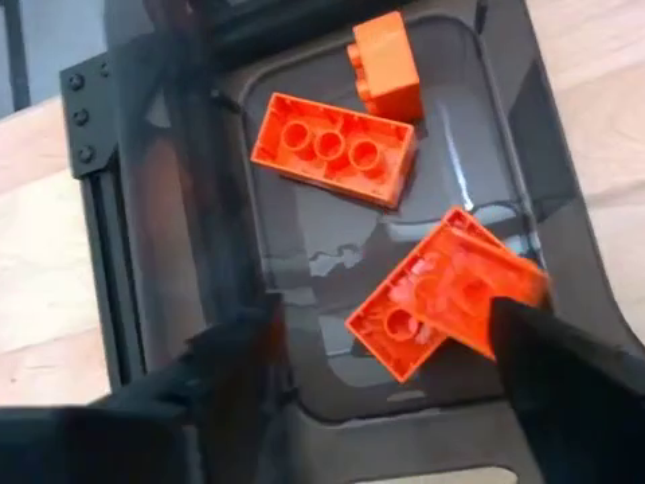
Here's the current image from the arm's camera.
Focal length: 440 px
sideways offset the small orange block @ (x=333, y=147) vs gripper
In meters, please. 0.016 m to the left.
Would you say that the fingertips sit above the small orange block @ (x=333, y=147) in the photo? No.
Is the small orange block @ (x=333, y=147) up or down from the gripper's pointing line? Up.
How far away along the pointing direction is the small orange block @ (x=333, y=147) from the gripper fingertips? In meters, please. 0.097 m.
